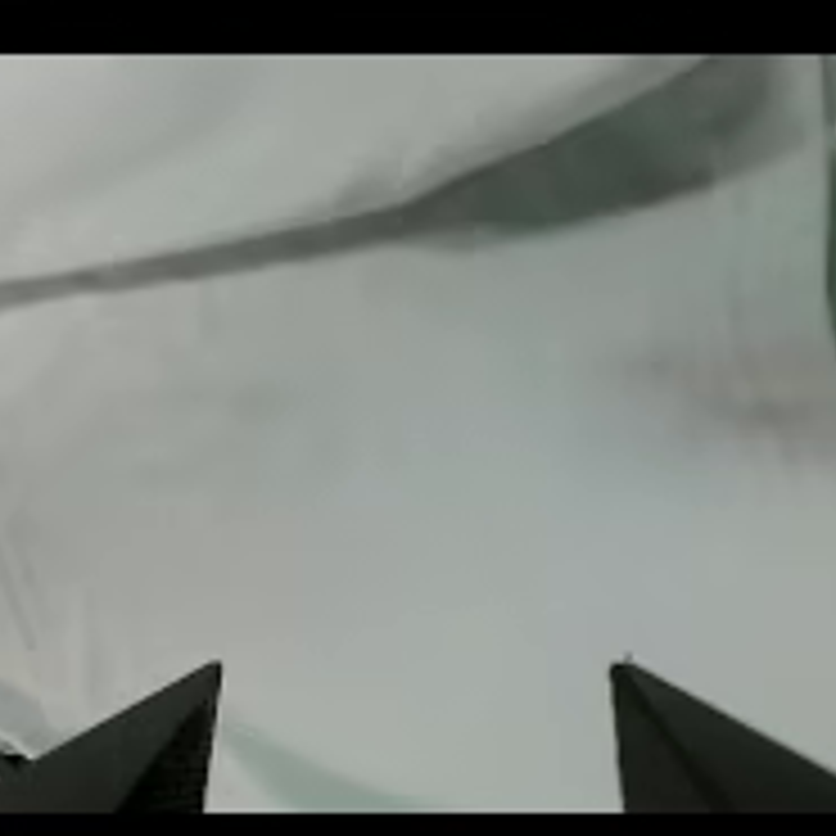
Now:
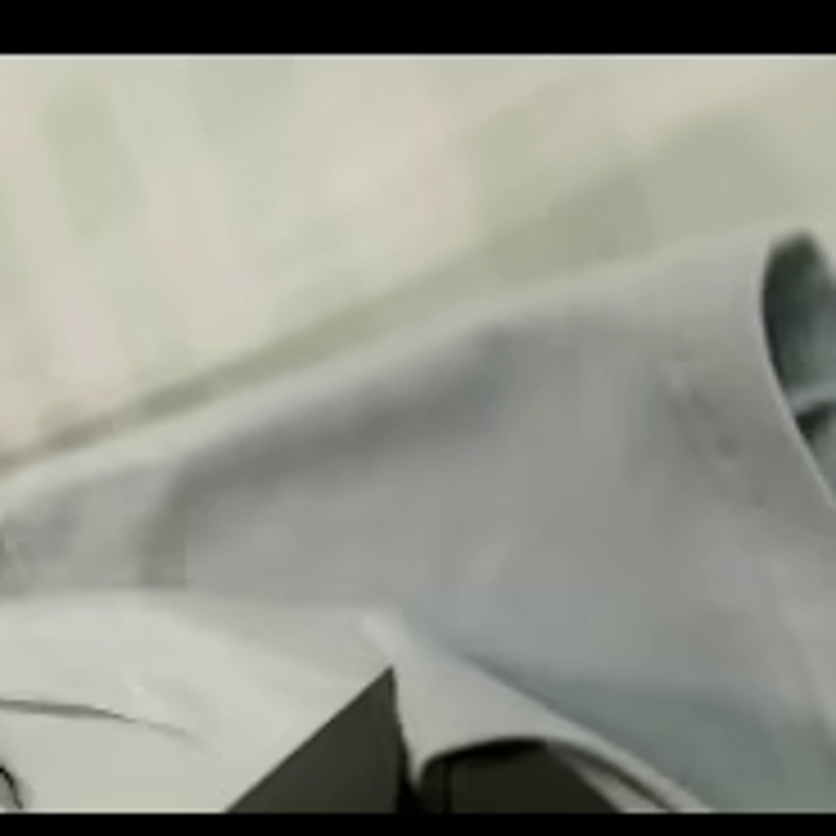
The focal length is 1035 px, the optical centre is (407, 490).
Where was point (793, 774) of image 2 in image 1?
out of view
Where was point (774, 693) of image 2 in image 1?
out of view
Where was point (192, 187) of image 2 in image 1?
out of view
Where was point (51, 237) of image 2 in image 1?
out of view
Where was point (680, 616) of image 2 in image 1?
out of view
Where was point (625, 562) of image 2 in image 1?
out of view
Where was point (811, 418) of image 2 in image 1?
out of view
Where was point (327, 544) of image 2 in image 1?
out of view
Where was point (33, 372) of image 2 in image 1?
out of view
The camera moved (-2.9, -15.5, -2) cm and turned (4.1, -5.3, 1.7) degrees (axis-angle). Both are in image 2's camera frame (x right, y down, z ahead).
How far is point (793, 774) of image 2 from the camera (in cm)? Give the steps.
In image 1: out of view, so can't triangulate
Depth by eye ≈ 20.5 cm
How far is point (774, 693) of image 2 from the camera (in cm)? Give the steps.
In image 1: out of view, so can't triangulate
Depth by eye ≈ 20.2 cm
